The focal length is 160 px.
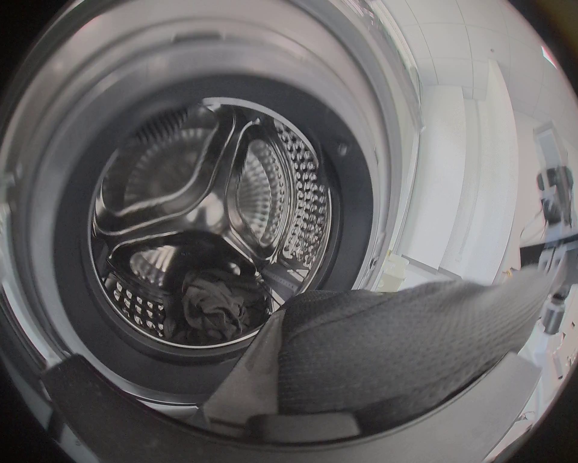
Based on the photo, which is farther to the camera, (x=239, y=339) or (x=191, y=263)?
(x=191, y=263)

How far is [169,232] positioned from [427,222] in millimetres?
2548

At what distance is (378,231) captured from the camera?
0.220 metres

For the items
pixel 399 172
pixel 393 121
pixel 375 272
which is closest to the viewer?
pixel 393 121

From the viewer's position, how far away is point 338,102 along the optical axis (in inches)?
3.46

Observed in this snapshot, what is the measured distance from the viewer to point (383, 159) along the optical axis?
16.3 centimetres

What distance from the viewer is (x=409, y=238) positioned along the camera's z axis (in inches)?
72.91

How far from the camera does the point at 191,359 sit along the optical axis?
0.139 m

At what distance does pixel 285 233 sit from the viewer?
47.9 cm

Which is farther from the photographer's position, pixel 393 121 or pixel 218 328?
pixel 218 328

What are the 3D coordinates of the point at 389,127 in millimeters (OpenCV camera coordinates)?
(120, -123, 145)

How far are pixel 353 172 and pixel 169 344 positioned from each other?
29.3 cm

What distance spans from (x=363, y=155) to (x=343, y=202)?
0.079 metres

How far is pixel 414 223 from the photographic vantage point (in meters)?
1.799

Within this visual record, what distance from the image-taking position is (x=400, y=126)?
0.523ft

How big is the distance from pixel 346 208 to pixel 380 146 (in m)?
0.089

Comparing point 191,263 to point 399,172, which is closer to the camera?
point 399,172

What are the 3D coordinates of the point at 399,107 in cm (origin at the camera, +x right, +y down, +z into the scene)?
(14.7, -16.3, 14.4)

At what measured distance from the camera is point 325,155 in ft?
0.520

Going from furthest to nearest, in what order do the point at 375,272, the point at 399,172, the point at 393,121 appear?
the point at 375,272, the point at 399,172, the point at 393,121

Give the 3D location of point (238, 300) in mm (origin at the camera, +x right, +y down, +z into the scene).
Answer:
(-84, 116, 242)

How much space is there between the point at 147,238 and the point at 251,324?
27.5 cm

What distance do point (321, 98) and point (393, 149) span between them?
14.5 centimetres
